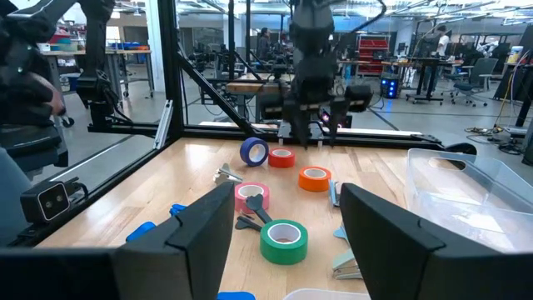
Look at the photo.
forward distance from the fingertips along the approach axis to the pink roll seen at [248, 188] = 31.3 cm.
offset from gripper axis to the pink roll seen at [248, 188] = Left by 4.1 cm, then down by 16.7 cm.
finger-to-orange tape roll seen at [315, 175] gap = 42.1 cm.
